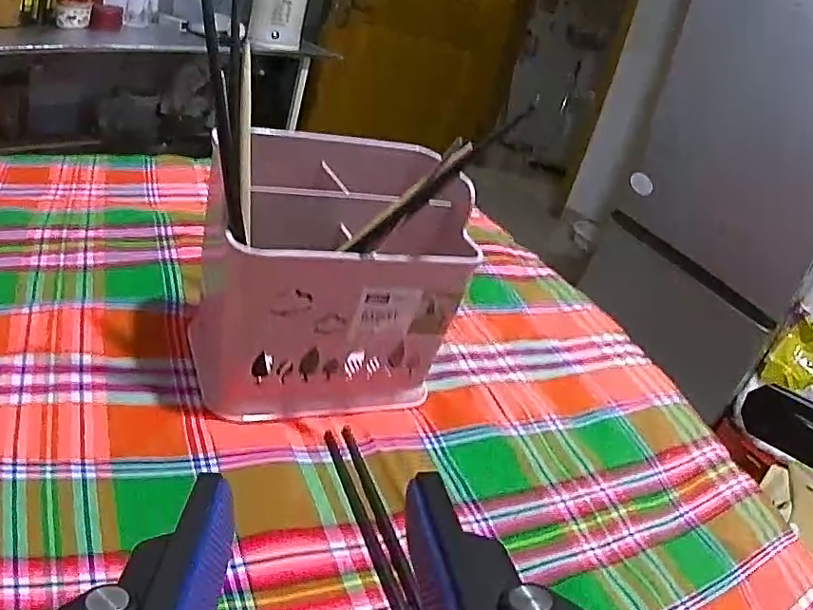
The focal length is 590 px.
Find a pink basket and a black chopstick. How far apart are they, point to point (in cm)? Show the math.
Pink basket: pixel (301, 327), depth ≈ 31.2 cm
Black chopstick: pixel (359, 464), depth ≈ 32.4 cm
Gap across the image ≈ 8.3 cm
Depth gap = 32.4 - 31.2 = 1.2 cm
Distance = √(gap across the image² + depth gap²) = √(8.3² + 1.2²) = 8.4 cm
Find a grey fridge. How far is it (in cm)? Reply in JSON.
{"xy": [782, 83], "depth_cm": 82.7}
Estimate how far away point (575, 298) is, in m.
0.548
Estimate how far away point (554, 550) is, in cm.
29.8
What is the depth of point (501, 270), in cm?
55.7
